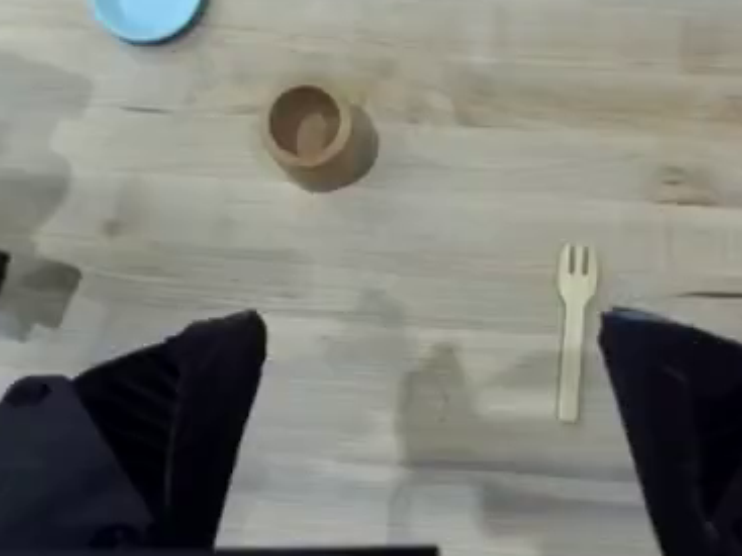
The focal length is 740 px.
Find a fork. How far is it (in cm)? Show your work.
Position in the image: (577, 263)
Edge pixels: (576, 421), (578, 245)
Span in the image = √((578 − 576)² + (421 − 245)²) = 176 px
Real span ≈ 11.3 cm
Distance from the camera = focal length × real span / span in the image = 740 × 11.3 / 176 = 47.5 cm
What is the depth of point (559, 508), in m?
0.460
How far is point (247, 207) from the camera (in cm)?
49.8
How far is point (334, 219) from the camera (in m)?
0.494
